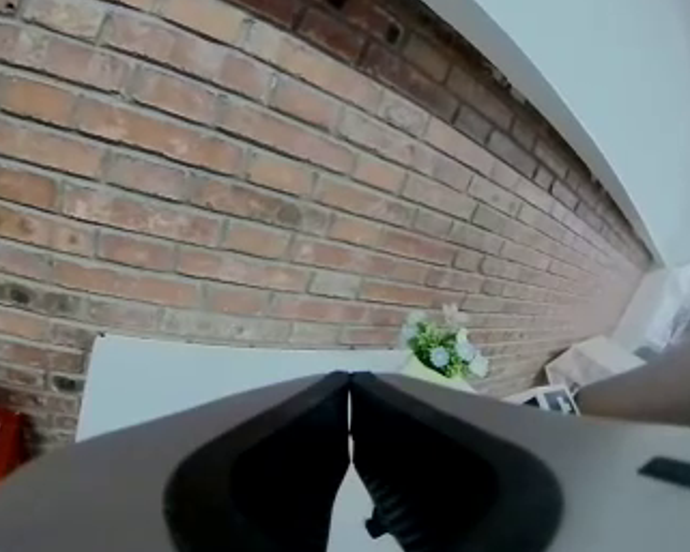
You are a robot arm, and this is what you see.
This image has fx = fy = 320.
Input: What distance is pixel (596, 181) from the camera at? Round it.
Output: 40 inches
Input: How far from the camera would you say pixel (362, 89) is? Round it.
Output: 19 inches
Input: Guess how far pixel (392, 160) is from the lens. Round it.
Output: 22 inches
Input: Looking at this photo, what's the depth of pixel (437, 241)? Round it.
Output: 29 inches
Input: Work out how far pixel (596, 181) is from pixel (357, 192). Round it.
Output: 41 inches
